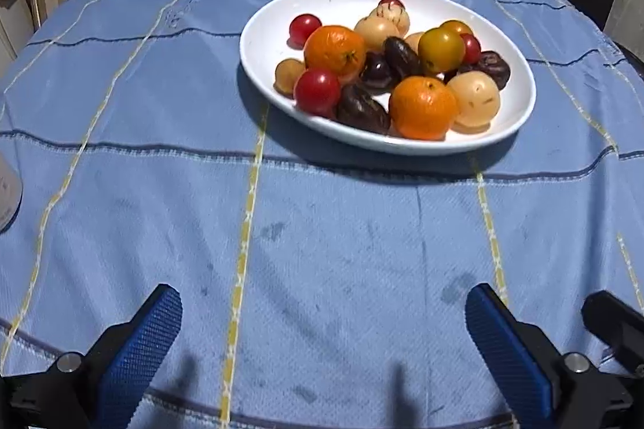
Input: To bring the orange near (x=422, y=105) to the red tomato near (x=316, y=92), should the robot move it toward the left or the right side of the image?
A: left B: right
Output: A
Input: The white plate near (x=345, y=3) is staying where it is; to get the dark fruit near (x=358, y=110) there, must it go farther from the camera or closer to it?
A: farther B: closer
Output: A
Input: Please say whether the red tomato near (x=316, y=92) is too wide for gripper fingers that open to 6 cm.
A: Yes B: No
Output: B
